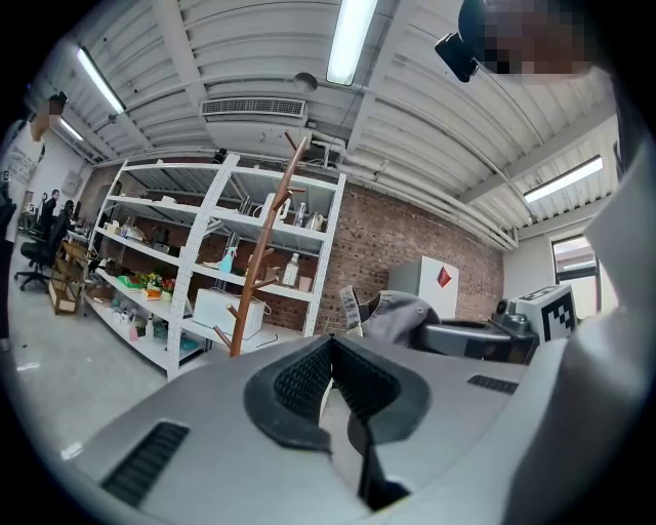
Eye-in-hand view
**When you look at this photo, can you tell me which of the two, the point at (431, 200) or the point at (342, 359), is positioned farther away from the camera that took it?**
The point at (431, 200).

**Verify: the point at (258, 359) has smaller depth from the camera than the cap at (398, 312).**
Yes.

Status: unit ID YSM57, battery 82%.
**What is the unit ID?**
It's YSM57.

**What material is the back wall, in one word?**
Brick

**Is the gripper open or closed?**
I can't clearly tell whether the gripper is open or closed from this view.

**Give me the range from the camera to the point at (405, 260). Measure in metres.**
About 1.842 m.

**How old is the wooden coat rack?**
I can't tell its age from the photo.

